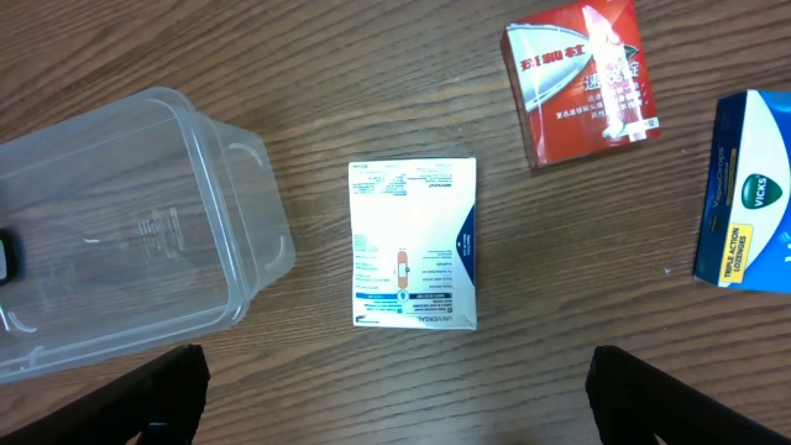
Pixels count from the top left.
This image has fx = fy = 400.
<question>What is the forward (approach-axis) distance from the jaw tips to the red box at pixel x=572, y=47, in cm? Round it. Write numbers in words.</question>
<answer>Eighteen centimetres.</answer>
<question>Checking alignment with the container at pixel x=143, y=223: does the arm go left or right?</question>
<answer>Left.</answer>
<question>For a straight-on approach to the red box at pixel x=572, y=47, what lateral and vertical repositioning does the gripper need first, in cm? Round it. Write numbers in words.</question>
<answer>Ten centimetres right and seven centimetres up.</answer>
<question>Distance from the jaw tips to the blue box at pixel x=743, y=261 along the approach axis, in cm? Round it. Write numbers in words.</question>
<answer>Thirteen centimetres.</answer>
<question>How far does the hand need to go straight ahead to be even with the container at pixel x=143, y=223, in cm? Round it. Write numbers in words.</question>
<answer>Twenty-three centimetres.</answer>
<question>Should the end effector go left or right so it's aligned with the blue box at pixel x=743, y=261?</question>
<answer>Right.</answer>
